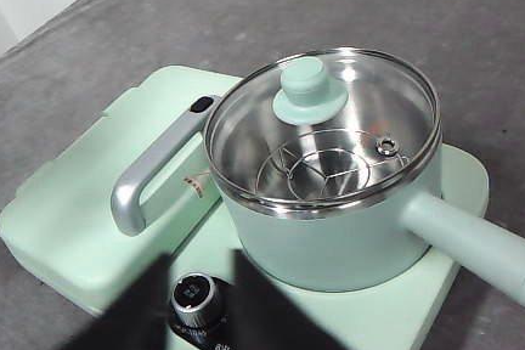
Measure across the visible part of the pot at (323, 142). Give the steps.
Physical size ≈ 16.8 cm
Edges: (334, 290), (352, 49)
Size in pixels = √((352 − 334)² + (290 − 49)²) = 242 px
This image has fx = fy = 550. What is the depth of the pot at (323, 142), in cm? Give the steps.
Depth = focal length × physical size / size in pixels = 550 × 16.8 / 242 = 38.2 cm
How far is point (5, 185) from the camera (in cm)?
67.5
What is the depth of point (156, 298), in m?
0.098
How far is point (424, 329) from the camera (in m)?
0.349
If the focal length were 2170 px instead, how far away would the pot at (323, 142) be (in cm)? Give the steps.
Depth = focal length × physical size / size in pixels = 2170 × 16.8 / 242 = 150.6 cm
